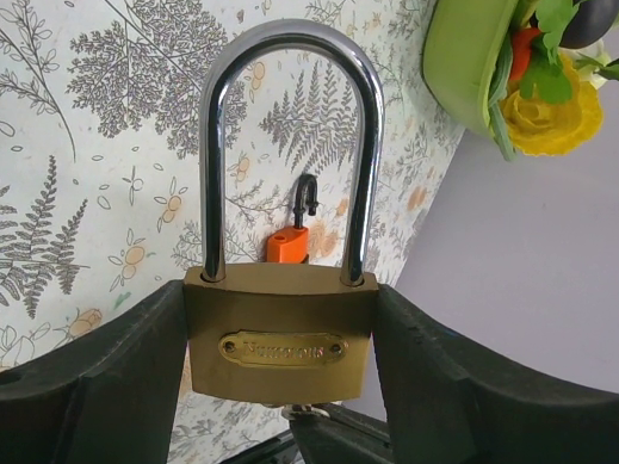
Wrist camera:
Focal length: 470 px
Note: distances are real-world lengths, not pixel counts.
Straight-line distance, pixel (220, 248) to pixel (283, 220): 24.6 cm.
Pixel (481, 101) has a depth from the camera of 45.8 cm.
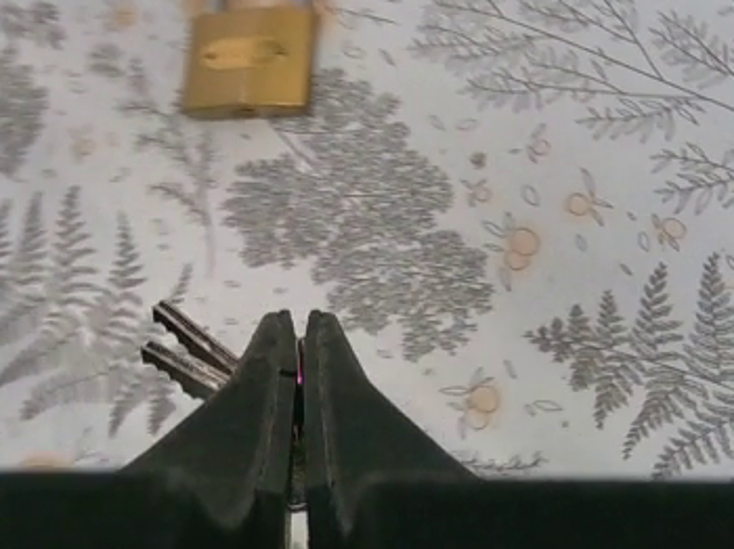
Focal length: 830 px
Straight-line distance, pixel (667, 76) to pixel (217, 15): 18.5 cm.
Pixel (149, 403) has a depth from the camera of 33.9 cm.
